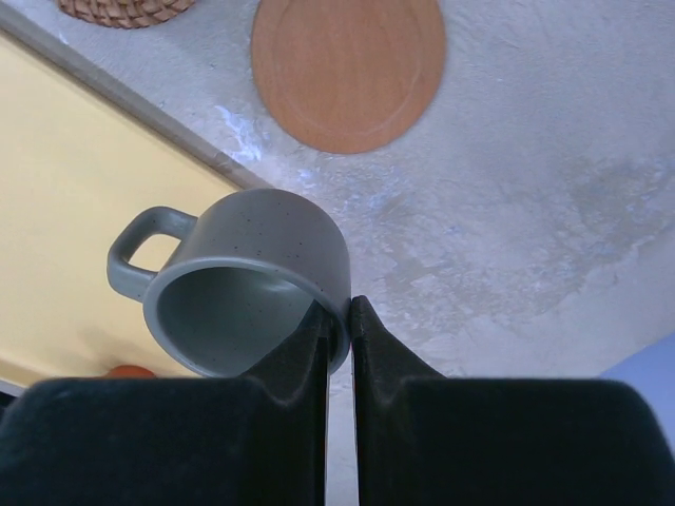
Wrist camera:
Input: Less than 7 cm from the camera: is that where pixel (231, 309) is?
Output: no
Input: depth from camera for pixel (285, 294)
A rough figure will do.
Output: It's about 17 cm away.
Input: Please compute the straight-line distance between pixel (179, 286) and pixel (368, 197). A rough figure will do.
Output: approx 13 cm
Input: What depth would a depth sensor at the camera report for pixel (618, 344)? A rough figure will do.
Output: About 34 cm from the camera.
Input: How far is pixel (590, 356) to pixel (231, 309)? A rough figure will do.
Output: Approximately 31 cm.
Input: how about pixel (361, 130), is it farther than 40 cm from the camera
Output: no
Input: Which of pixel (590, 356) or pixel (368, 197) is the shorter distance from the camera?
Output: Looks like pixel (368, 197).
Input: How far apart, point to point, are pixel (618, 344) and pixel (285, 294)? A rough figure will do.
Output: They're about 30 cm apart.
